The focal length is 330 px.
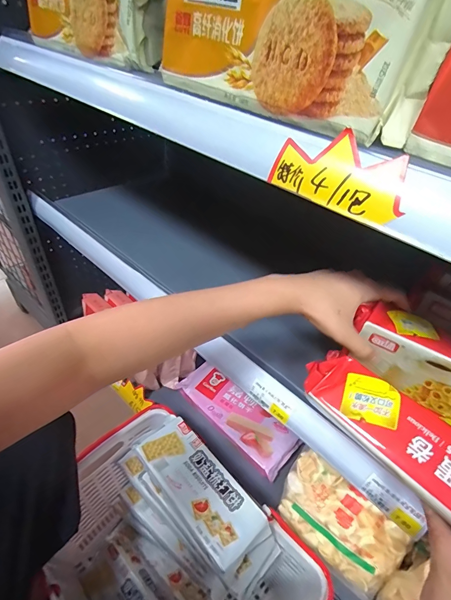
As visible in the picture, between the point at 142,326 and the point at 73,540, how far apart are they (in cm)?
65.2

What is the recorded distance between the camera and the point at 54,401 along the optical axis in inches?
10.81

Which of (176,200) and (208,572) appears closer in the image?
(208,572)

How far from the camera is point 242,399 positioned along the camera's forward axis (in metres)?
0.744

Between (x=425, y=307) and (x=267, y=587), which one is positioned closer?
(x=425, y=307)

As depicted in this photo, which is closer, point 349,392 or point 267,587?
point 349,392

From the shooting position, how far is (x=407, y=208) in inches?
8.45

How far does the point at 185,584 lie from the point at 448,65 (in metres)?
0.820

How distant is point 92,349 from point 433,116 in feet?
1.020

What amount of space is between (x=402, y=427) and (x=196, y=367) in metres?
0.610

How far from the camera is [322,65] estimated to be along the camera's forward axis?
0.761ft

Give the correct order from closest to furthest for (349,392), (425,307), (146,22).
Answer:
(349,392), (146,22), (425,307)

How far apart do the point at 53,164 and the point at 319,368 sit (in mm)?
757

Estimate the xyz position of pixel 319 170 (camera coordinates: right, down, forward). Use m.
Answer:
(0.070, -0.096, 0.244)

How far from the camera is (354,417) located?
0.273 meters

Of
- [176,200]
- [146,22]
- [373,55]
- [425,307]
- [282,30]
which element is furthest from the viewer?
[176,200]

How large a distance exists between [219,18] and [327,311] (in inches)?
10.59

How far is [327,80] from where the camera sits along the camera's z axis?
23.4 centimetres

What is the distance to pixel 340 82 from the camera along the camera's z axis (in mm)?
229

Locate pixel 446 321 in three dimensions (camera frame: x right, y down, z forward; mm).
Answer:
(258, 25, 383)

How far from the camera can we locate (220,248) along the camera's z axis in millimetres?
1001

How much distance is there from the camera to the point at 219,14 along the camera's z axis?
0.877 feet

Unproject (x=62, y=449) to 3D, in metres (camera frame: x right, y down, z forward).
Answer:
(-0.242, 0.222, 0.494)
